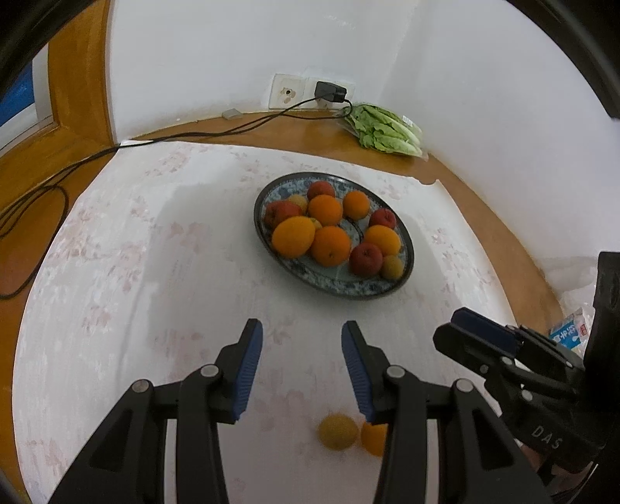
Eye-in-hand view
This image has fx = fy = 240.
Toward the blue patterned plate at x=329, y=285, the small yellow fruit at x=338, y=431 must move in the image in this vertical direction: up.
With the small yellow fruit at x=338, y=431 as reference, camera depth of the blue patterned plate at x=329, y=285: farther.
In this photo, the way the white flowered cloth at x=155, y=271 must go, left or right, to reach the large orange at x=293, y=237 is right.
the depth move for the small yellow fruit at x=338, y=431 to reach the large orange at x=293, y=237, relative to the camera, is farther
